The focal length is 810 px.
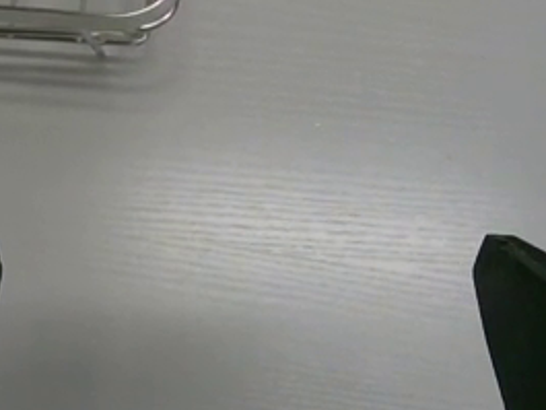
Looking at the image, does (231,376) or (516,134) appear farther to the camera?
(516,134)

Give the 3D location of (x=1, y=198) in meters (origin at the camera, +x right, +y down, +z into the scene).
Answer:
(-0.119, -0.003, 0.352)

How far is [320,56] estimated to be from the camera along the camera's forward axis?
0.377 metres

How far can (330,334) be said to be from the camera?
36.5cm

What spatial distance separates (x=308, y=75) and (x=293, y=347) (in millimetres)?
123

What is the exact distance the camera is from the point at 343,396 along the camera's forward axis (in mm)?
363

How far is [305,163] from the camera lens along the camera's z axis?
14.60 inches

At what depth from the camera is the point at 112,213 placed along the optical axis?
0.358 meters

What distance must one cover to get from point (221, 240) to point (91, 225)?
57 mm

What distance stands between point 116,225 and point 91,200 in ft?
0.051

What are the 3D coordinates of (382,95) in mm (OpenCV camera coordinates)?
(51, -51, 379)

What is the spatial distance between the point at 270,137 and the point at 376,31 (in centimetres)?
7.2

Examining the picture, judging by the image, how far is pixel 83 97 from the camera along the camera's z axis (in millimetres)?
361

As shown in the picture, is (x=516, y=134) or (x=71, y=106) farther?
(x=516, y=134)

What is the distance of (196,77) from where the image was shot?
0.368 metres

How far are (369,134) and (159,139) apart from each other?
0.097m

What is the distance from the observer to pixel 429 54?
0.384 metres

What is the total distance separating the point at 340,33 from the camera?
0.379 meters

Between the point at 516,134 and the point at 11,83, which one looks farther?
the point at 516,134

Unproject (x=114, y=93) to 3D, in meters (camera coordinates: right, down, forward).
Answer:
(-0.072, -0.051, 0.363)

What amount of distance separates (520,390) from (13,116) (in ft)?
0.925
